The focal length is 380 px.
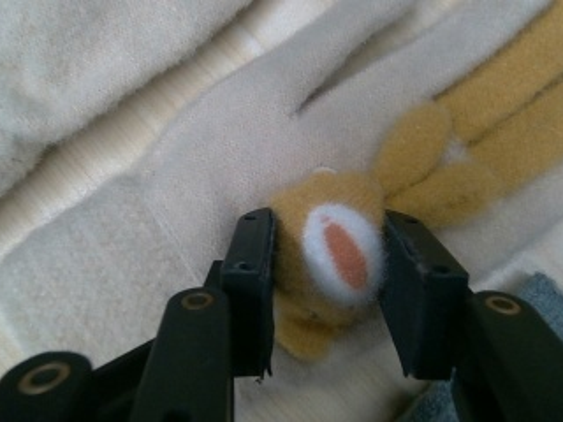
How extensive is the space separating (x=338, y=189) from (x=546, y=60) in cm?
8.0

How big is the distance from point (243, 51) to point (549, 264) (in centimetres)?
11.9

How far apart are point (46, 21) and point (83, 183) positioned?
4.8 cm

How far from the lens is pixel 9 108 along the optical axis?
110mm

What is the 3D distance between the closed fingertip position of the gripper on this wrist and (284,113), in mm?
38

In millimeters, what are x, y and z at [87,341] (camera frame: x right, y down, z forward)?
(-60, 40, 118)

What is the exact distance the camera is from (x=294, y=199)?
8.7 cm

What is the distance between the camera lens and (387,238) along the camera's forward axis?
0.272ft

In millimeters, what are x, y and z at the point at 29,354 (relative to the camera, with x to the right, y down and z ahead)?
(-78, 44, 119)

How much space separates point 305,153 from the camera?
0.340 feet

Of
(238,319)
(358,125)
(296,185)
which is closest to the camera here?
(238,319)

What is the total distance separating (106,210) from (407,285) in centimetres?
9.6

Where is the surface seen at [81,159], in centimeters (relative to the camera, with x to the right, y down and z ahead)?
(-6.5, -1.7, 12.6)

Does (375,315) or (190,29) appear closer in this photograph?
(375,315)

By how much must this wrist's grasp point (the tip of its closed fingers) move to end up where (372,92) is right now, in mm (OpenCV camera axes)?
(17, -43, 4)

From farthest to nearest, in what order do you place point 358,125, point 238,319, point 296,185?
1. point 358,125
2. point 296,185
3. point 238,319

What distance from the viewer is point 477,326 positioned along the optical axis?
0.06 meters

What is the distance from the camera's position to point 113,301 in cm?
12.0

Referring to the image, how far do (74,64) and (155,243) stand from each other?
58 mm

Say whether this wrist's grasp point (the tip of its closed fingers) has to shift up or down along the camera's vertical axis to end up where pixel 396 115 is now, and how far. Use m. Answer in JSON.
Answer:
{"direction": "up", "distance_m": 0.033}

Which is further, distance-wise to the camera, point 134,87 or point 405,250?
point 134,87

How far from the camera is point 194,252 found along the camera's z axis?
10.8 cm

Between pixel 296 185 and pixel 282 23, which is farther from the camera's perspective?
pixel 282 23

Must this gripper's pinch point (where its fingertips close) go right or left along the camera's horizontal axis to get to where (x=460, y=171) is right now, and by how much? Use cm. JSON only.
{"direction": "right", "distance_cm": 3.3}

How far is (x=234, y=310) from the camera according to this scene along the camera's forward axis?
0.07m

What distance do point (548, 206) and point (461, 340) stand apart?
0.08 meters

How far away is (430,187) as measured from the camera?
92mm
